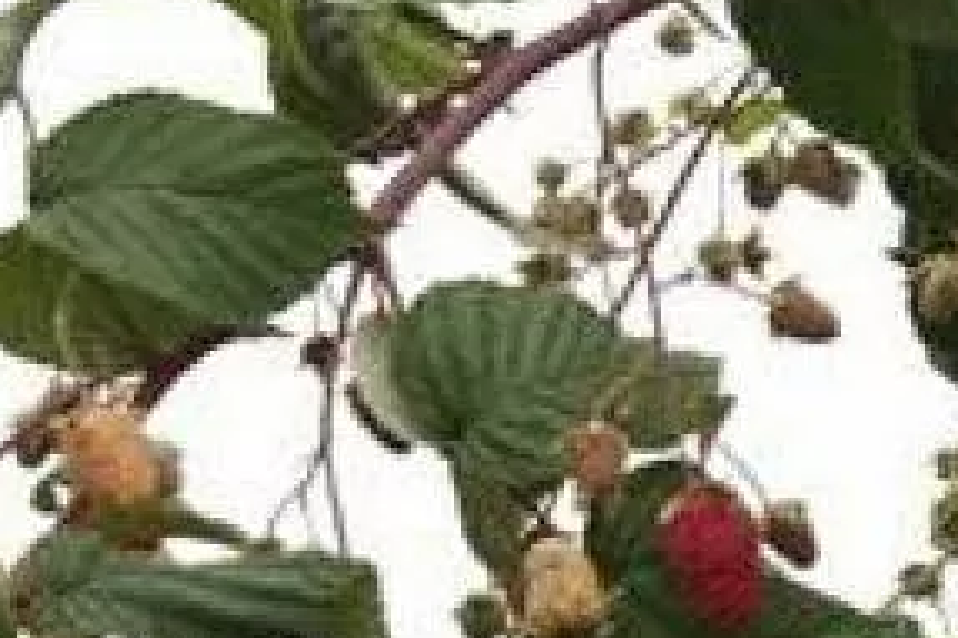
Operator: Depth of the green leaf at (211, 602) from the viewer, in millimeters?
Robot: 1301 mm from the camera.
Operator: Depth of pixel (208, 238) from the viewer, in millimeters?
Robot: 1294 mm from the camera.
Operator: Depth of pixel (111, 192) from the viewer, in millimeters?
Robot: 1301 mm from the camera.
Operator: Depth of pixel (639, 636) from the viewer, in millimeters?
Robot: 1379 mm from the camera.
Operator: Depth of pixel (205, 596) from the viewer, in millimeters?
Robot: 1302 mm from the camera.
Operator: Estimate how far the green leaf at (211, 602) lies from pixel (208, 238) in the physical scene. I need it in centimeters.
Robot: roughly 6.2 cm
